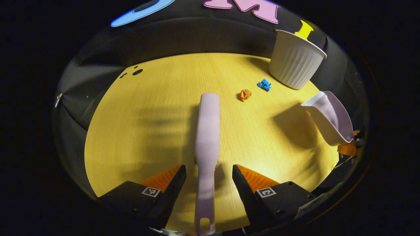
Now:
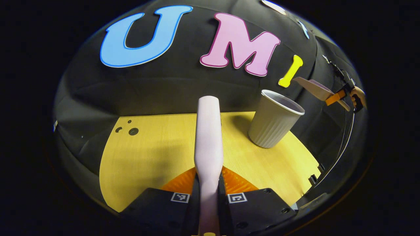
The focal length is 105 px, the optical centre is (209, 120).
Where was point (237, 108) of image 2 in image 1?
[252, 52]
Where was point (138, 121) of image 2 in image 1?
[145, 66]
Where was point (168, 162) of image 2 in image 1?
[170, 92]
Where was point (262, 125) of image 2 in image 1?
[280, 58]
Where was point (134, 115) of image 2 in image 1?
[140, 62]
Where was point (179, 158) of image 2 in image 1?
[183, 87]
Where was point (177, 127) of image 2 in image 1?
[185, 63]
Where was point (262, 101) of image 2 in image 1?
[279, 36]
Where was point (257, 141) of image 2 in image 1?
[277, 78]
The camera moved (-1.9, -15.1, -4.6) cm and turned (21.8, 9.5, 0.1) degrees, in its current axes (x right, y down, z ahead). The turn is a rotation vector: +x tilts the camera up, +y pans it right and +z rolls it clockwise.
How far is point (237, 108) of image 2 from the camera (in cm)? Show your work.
In image 1: (252, 52)
Lens distortion: too large to triangulate
Depth: about 58.3 cm
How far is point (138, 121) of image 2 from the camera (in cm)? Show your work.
In image 1: (145, 66)
Lens distortion: too large to triangulate
Depth: about 44.4 cm
